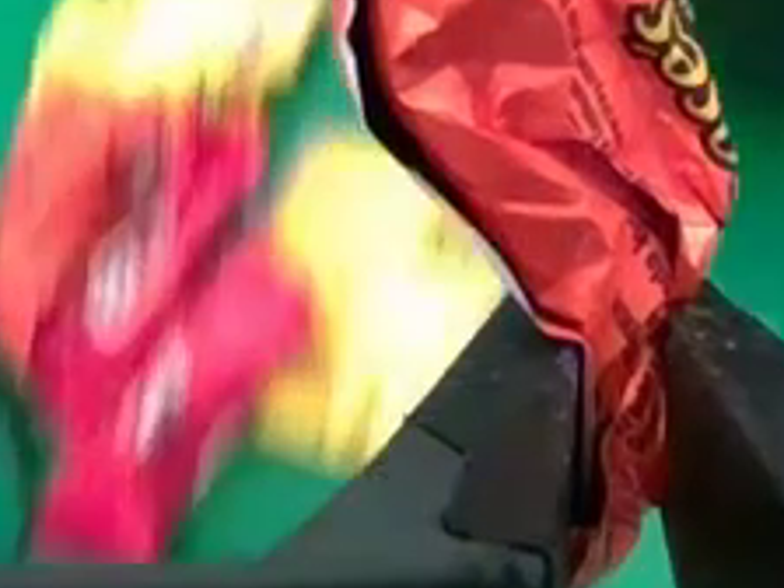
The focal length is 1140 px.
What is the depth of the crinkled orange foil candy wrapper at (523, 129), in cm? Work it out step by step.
Real size ≈ 2.5 cm
Edge pixels: (409, 165), (707, 72)
Apparent size = √((707 - 409)² + (165 - 72)²) = 312 px
Distance from the camera = focal length · real size / apparent size = 1140 · 2.5 / 312 = 9.1 cm
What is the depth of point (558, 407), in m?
0.080
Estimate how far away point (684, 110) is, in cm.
9.3
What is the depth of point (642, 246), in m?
0.093
